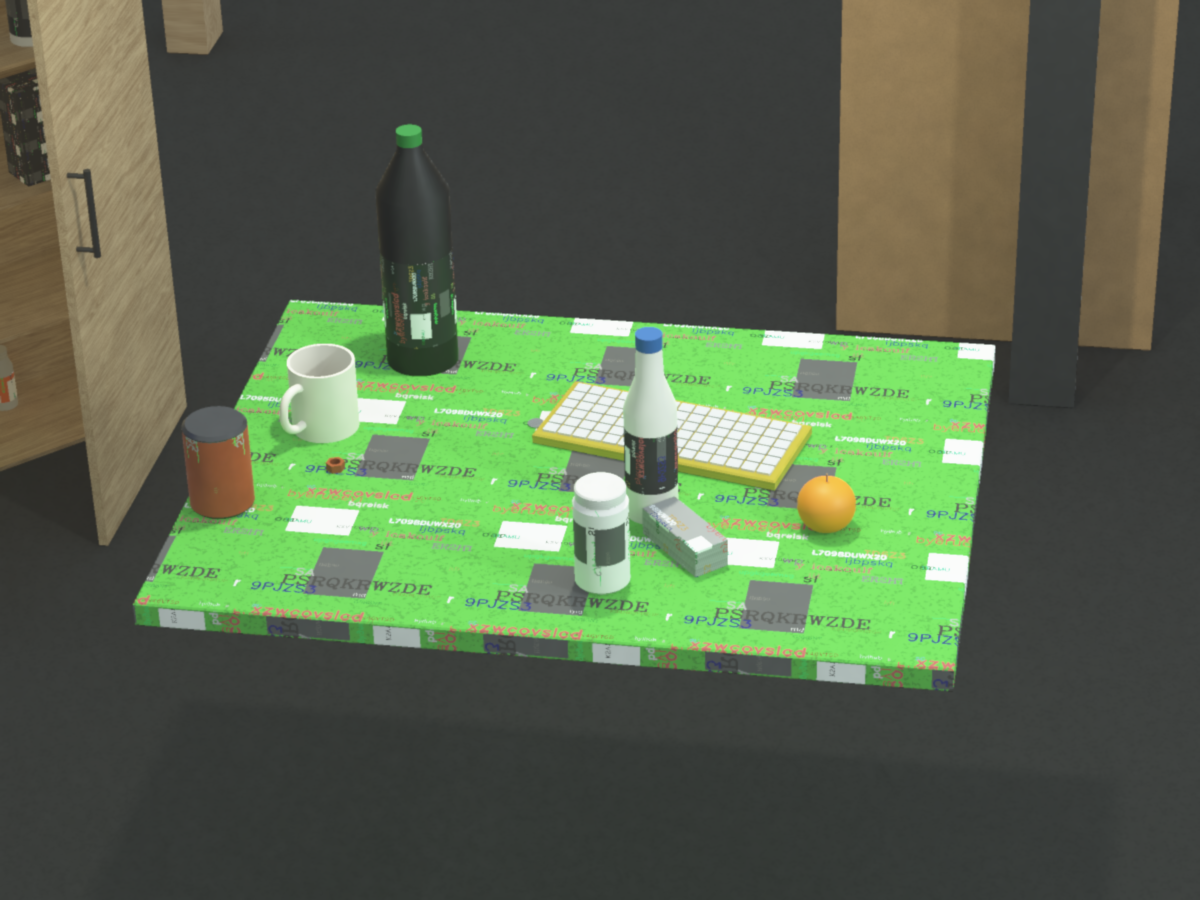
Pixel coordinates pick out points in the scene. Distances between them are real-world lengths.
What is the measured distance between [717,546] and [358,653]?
1.221 metres

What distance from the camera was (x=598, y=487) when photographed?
332.7 cm

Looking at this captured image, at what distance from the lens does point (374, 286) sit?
5.429 m

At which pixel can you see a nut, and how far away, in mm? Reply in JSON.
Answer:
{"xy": [335, 465], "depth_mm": 3593}

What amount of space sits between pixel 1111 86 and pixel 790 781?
53.72 inches

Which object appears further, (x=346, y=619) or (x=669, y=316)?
(x=669, y=316)

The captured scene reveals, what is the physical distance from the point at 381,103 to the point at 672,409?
107.98 inches

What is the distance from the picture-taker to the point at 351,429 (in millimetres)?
3664

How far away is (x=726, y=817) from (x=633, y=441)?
2.929ft

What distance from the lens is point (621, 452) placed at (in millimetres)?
3598

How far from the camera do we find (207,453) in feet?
11.385

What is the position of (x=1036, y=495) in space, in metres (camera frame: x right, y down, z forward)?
(0.677, 0.071, 4.813)

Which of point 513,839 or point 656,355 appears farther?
point 513,839

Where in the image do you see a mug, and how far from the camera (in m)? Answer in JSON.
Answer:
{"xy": [321, 394], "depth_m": 3.619}

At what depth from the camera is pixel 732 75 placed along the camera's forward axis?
240.82 inches

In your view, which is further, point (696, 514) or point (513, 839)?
point (513, 839)

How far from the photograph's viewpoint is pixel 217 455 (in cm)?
347.2

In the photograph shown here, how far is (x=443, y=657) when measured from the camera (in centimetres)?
449.0

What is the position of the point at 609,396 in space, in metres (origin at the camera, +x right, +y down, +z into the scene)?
(0.011, -0.064, 3.696)
